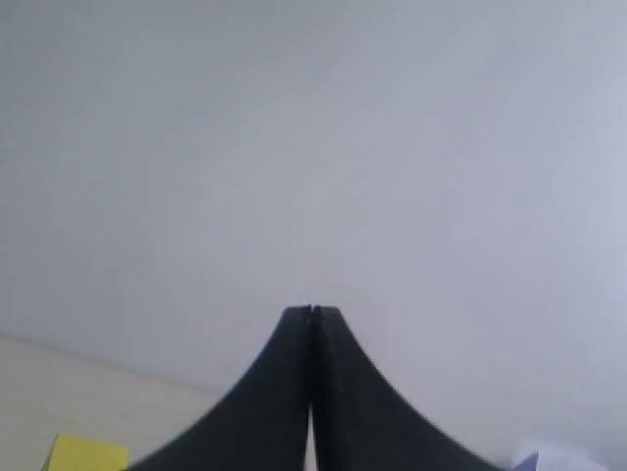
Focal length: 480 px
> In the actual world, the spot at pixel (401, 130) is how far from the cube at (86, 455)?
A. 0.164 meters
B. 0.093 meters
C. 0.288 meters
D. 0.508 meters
D. 0.508 meters
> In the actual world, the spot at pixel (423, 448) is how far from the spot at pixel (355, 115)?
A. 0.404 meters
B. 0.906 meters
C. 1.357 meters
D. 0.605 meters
D. 0.605 meters
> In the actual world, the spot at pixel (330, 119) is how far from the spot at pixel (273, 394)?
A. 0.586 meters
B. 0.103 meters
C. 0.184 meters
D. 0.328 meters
A. 0.586 meters
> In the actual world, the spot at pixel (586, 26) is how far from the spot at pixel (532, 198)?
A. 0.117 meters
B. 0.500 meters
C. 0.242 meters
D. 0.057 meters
C. 0.242 meters
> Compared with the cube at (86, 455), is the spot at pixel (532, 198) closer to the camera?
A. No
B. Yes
A. No
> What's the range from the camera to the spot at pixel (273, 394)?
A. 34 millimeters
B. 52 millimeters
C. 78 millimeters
C. 78 millimeters
